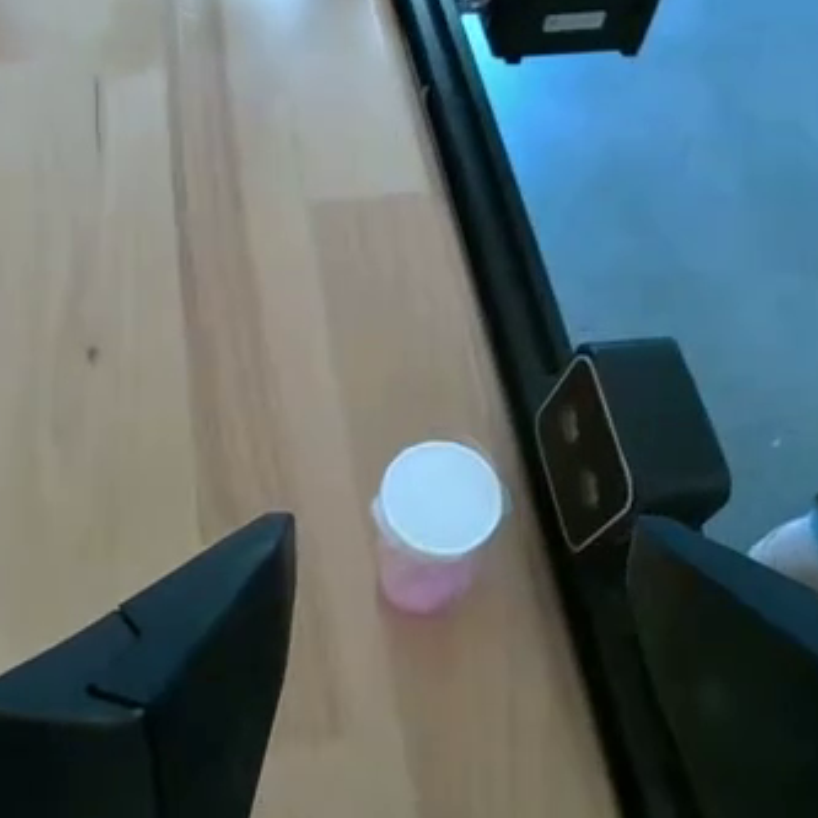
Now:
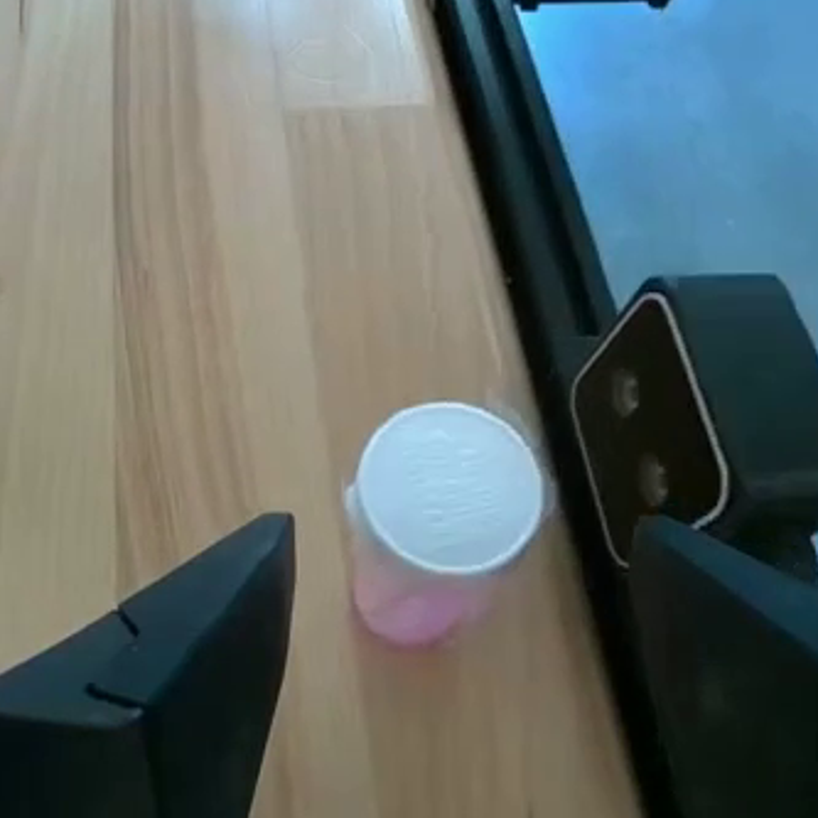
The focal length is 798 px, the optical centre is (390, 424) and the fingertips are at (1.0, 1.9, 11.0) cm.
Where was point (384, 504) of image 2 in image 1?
[397, 512]
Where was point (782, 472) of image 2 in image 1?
[668, 483]
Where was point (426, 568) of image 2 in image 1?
[427, 554]
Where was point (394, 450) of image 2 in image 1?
[403, 476]
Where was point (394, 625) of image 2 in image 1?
[408, 597]
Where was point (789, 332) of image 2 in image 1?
[679, 382]
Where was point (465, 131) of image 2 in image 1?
[456, 212]
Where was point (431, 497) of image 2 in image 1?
[428, 504]
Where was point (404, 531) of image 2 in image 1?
[411, 529]
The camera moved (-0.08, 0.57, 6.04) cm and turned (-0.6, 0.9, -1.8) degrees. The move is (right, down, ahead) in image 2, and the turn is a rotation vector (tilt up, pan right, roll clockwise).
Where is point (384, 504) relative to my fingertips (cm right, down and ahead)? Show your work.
Same point in image 1: (397, 512)
Lens distortion: small
Corrected for the turn = (397, 512) rotated by (0.6, -0.9, 1.8) degrees = (382, 504)
Shift in x = 382 - 384 = -2 px, too small to triangulate
Estimated depth ≈ 11.4 cm
Right of the camera = (x - centre x) × depth / focal length = (384 - 390) × 11.4 / 798 = -0.1 cm
Down from the camera = (y - centre y) × depth / focal length = (504 - 424) × 11.4 / 798 = 1.1 cm
Offset = (right, down, depth) - fingertips = (-0.1, 1.1, 11.4) - (1.0, 1.9, 11.0) = (-1.1, -0.8, 0.4) cm
Would closing now pinch that exact spot? maybe
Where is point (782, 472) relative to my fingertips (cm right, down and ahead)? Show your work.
Same point in image 1: (668, 483)
Lens distortion: small
Corrected for the turn = (668, 483) rotated by (0.6, -0.9, 1.8) degrees = (652, 483)
Shift in x = 652 - 782 = -130 px
Pixels from centre = 652 - 390 = 262 px
Depth = (focal length × move right - pixels from centre × move ahead) / shift = (798 × (-0.08) - 262 × 6.04) / (-130) = (-63.84 - 1582.48) / (-130) = -1646.32 / (-130) = 12.7 cm
Right of the camera = (x - centre x) × depth / focal length = (782 - 390) × 12.7 / 798 = 6.2 cm
Down from the camera = (y - centre y) × depth / focal length = (472 - 424) × 12.7 / 798 = 0.8 cm
Offset = (right, down, depth) - fingertips = (6.2, 0.8, 12.7) - (1.0, 1.9, 11.0) = (5.2, -1.1, 1.7) cm
Would closing now pinch that exact spot? no
